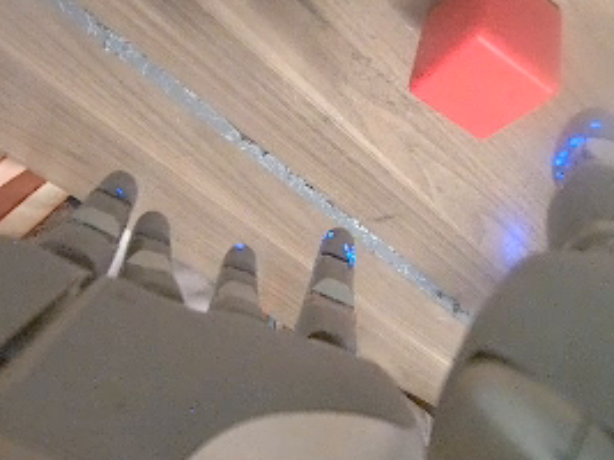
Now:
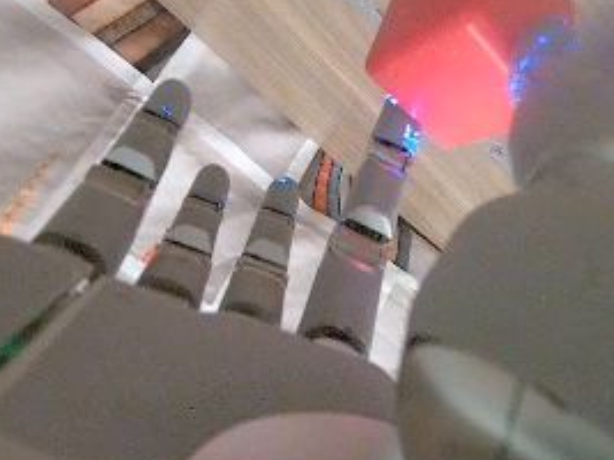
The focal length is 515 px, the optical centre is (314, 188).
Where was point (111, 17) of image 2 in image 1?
[29, 225]
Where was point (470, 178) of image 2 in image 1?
[411, 316]
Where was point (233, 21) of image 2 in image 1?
[168, 213]
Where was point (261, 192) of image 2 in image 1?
hidden
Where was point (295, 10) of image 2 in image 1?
[241, 203]
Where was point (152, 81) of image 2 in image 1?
hidden
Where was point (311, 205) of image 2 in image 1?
hidden
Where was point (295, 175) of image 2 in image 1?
hidden
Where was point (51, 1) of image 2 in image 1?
out of view
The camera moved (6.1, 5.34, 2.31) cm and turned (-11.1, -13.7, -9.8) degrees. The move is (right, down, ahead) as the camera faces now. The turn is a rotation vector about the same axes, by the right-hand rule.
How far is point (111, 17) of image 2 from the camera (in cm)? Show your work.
In image 1: (29, 225)
Lens distortion: small, but non-square pixels can throw off triangulation
Depth ≈ 51.7 cm
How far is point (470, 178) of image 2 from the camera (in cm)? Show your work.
In image 1: (411, 316)
Lens distortion: small, but non-square pixels can throw off triangulation
Depth ≈ 46.2 cm
